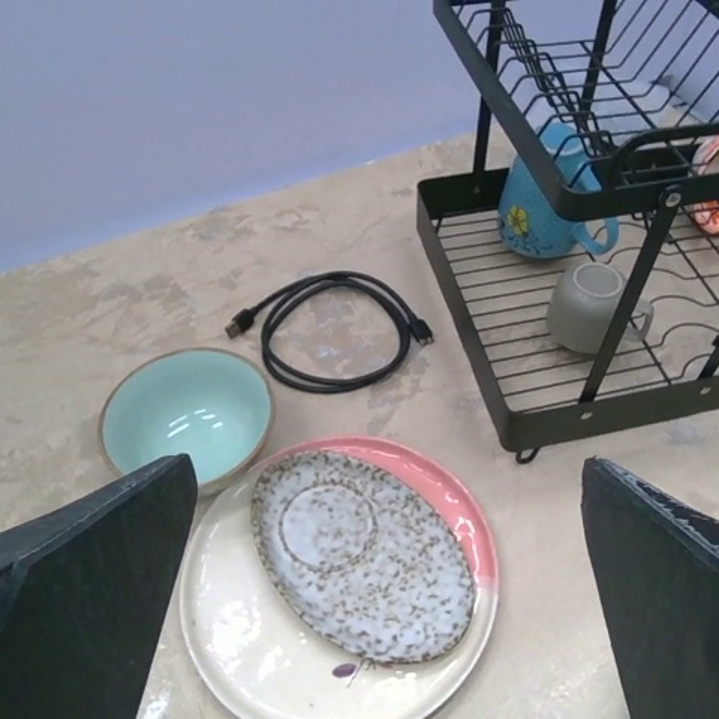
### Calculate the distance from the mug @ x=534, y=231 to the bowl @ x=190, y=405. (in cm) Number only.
33.3

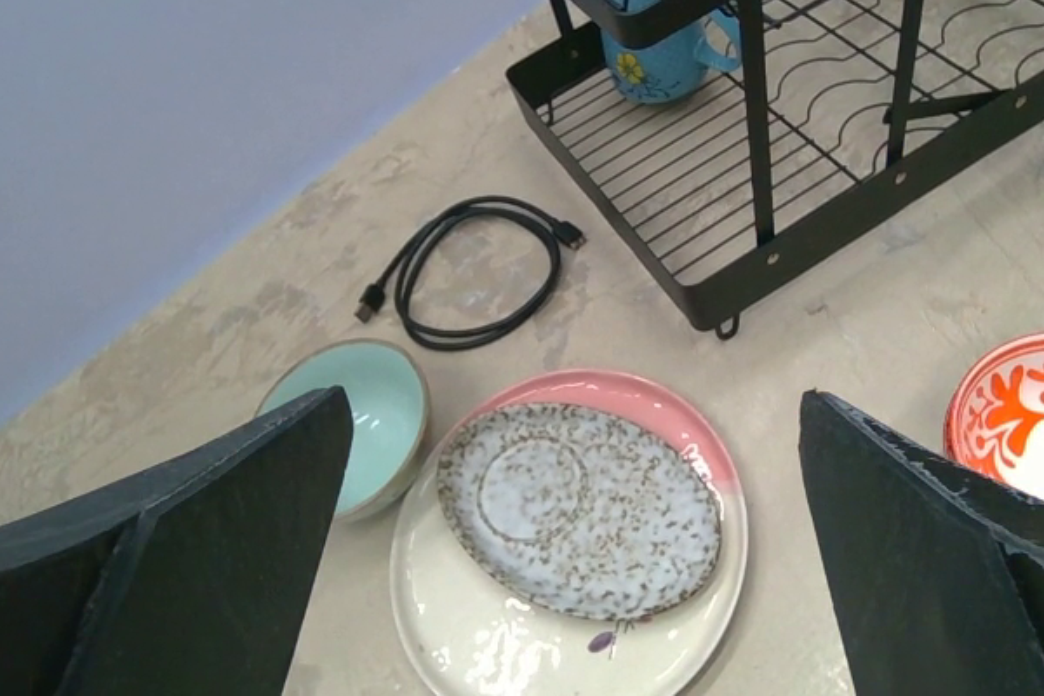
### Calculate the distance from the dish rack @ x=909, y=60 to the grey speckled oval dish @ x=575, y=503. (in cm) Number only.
30.5

